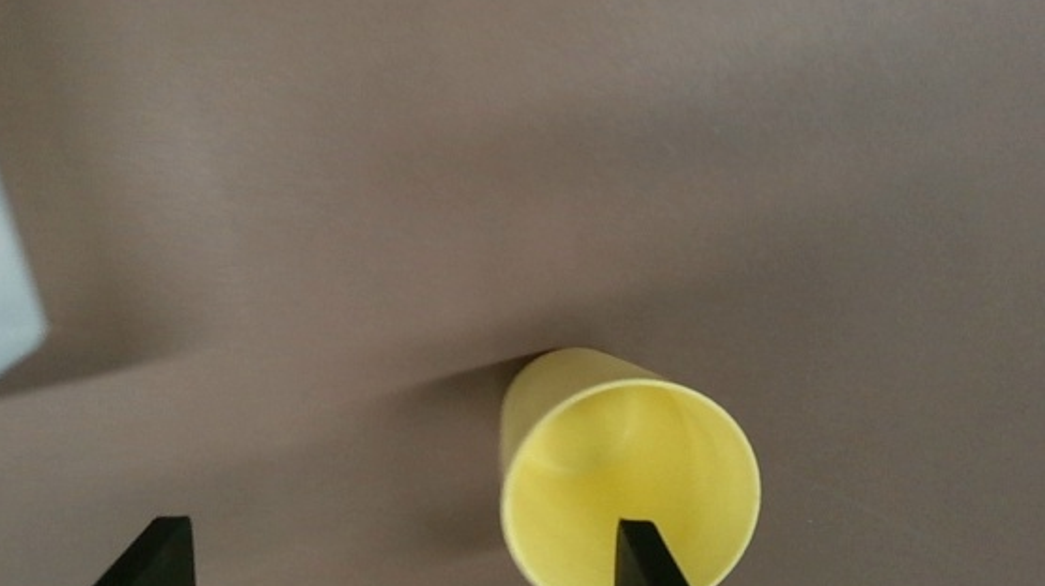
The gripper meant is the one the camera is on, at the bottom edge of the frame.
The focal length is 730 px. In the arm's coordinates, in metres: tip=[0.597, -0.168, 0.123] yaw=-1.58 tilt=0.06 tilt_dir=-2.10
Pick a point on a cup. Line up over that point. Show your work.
Cup: at (608, 440)
Where the gripper would land: (406, 408)
Offset right in the picture ≈ 0.080 m
Offset up in the picture ≈ -0.015 m
Picture right, in the arm's axes = (cos(yaw), sin(yaw)) = (cos(-1.58), sin(-1.58)) = (-0.009, -1.000)
Picture up, in the arm's axes = (-sin(yaw), cos(yaw)) = (1.000, -0.009)
Move = offset right · picture right + offset up · picture up = 0.080 · (-0.009, -1.000) + (-0.015) · (1.000, -0.009) = (-0.016, -0.080) m
Target = tip + move = (0.597, -0.168) + (-0.016, -0.080) = (0.581, -0.248) m
Length of the move = √((-0.016)² + (-0.080)²) = 0.082 m
Lined up already (within 0.02 m)? 0.082 ≥ 0.02, so no
